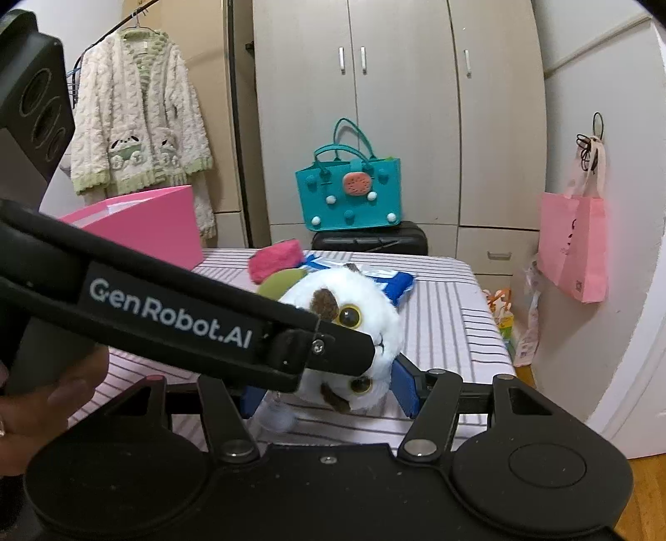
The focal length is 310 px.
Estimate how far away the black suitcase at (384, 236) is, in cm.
94.1
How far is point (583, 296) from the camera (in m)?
0.564
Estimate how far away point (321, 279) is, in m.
0.137
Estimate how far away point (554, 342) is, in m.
0.846
